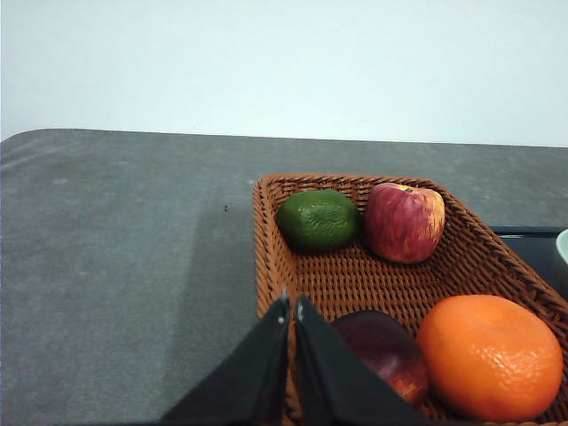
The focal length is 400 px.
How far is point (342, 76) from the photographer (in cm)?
69.8

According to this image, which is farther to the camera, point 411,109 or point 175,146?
point 411,109

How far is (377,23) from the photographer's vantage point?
0.664 metres

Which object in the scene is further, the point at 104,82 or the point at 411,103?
the point at 411,103

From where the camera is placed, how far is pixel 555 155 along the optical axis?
75.5 centimetres

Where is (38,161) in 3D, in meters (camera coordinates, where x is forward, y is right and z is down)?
(0.558, -0.354, -0.071)

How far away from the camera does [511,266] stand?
0.299 meters

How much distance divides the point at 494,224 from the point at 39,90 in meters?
0.714

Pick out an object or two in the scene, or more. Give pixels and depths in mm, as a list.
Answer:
- green lime [317, 219]: 355 mm
- red apple [405, 221]: 342 mm

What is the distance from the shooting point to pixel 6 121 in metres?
0.679

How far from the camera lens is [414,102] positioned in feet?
2.399

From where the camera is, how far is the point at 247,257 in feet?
1.269

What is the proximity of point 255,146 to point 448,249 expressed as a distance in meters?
0.406

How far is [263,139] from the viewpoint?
28.43 inches

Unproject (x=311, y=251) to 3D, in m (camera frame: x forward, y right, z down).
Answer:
(0.368, 0.015, 0.036)

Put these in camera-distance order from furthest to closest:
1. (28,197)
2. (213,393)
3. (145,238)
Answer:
(28,197) → (145,238) → (213,393)

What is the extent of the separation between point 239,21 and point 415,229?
47.8cm

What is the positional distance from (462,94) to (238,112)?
1.330 feet
